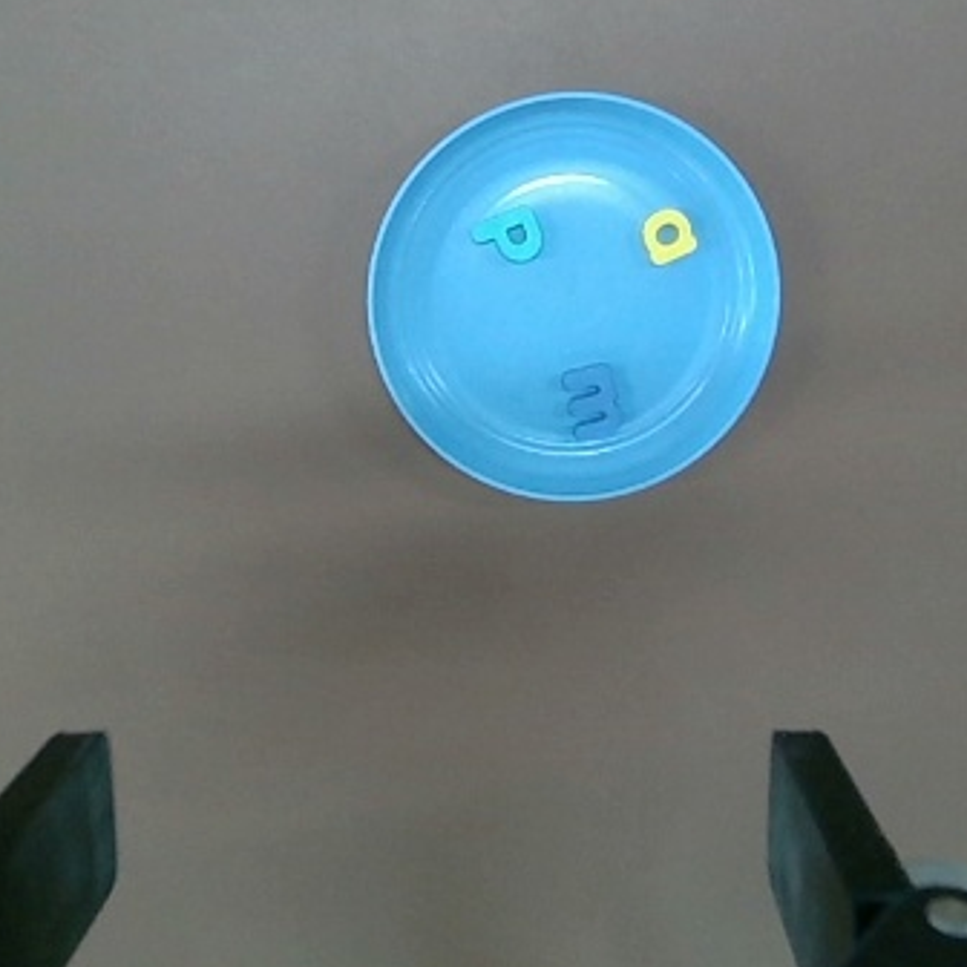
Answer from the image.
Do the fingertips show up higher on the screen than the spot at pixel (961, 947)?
yes

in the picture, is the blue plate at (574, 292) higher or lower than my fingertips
higher

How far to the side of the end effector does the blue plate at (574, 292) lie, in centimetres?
right: 3.8 centimetres

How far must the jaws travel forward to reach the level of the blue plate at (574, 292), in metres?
0.391 metres

